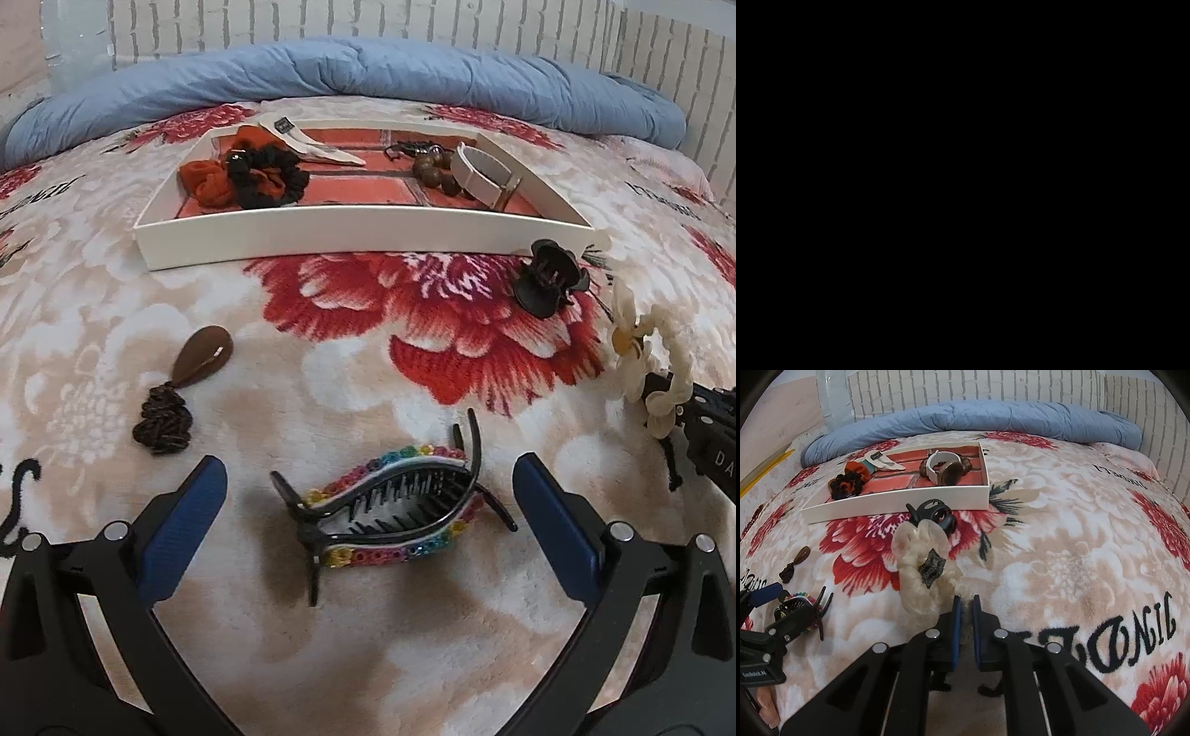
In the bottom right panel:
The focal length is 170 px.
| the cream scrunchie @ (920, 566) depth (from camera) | 10.7 cm |
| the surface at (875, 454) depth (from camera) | 31.8 cm |
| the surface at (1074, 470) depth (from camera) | 30.5 cm |
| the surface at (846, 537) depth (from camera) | 19.6 cm |
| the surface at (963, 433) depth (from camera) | 56.0 cm |
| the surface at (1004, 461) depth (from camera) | 32.9 cm |
